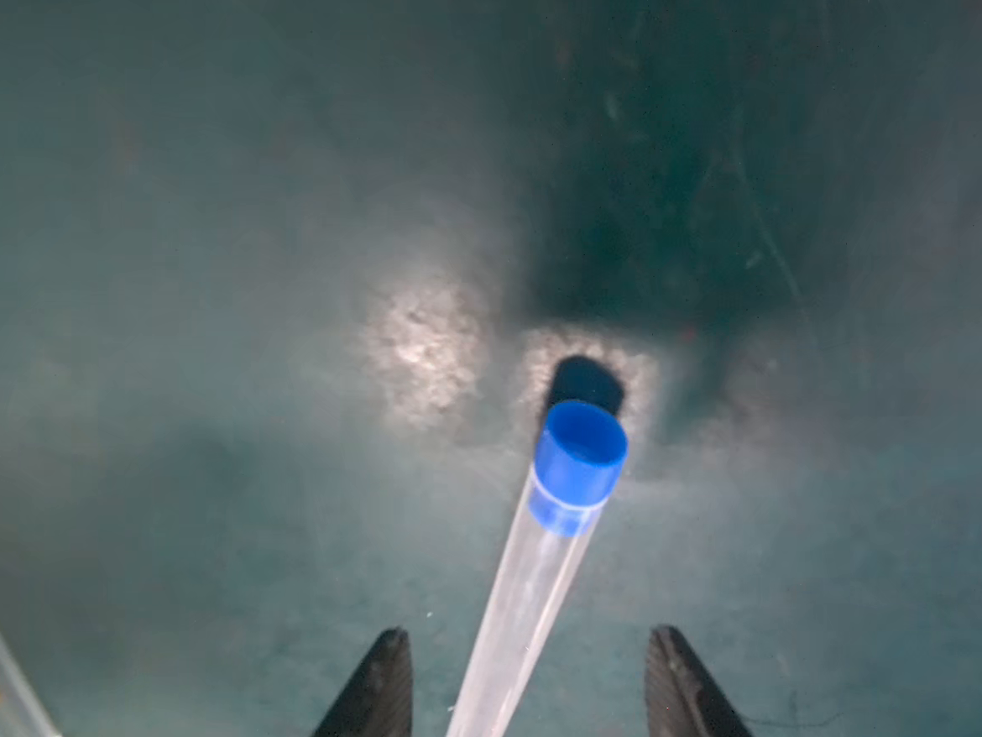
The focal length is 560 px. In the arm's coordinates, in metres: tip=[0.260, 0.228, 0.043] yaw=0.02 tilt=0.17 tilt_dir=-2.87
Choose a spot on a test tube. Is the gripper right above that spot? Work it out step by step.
Test tube: pixel (582, 448)
Where the gripper would land: (543, 530)
Error right in the image: about 0.007 m
Error up in the image: about 0.025 m
Image right, in the arm's axes = (cos(yaw), sin(yaw)) = (cos(0.02), sin(0.02)) = (1.000, 0.020)
Image up, in the arm's axes = (-sin(yaw), cos(yaw)) = (-0.020, 1.000)
Move = error right * image right + error up * image up = 0.007 * (1.000, 0.020) + 0.025 * (-0.020, 1.000) = (0.007, 0.025) m
Target = tip + move = (0.260, 0.228) + (0.007, 0.025) = (0.267, 0.253) m
Distance to move = sqrt(0.007^2 + 0.025^2) = 0.026 m
Lined up (within 0.02 m)? 0.026 >= 0.02, so no
